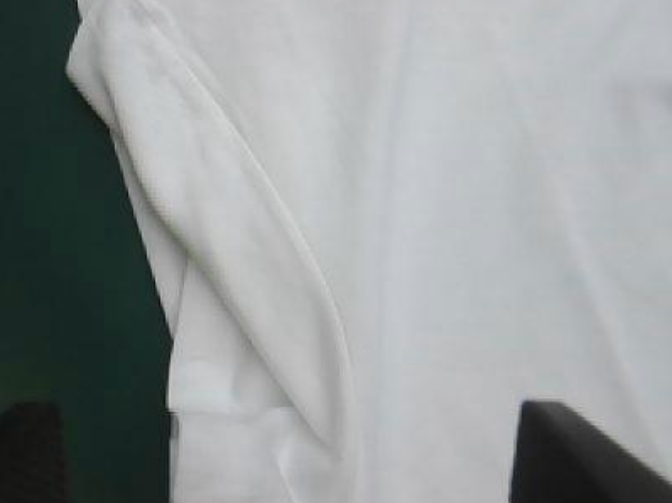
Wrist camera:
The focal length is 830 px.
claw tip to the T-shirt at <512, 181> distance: 0.229 m
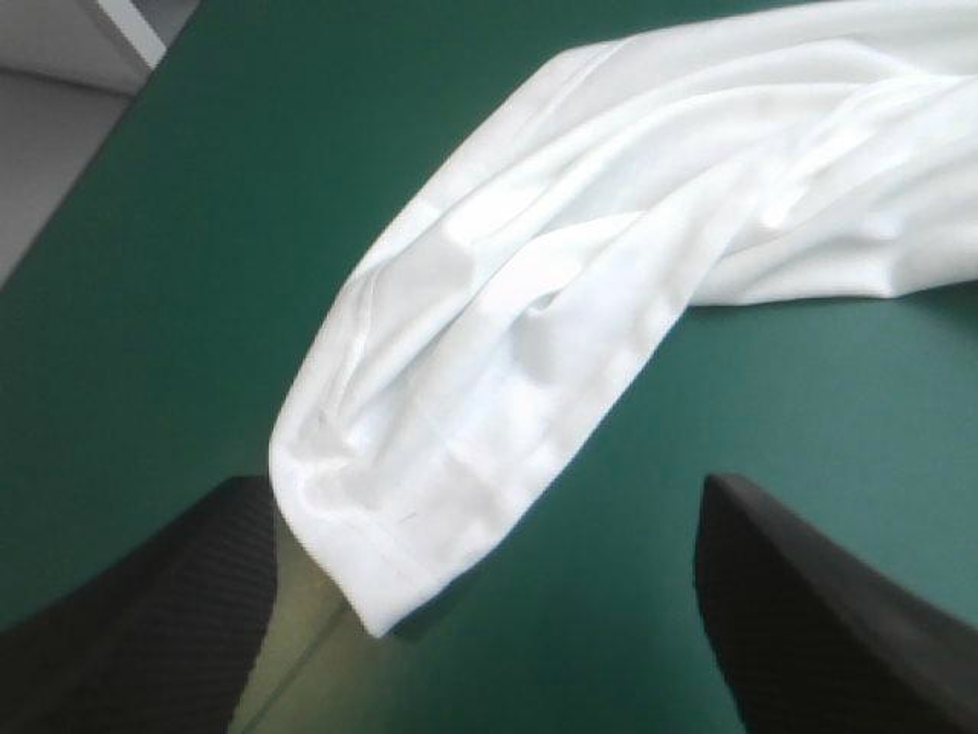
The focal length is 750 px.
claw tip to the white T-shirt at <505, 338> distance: 0.110 m
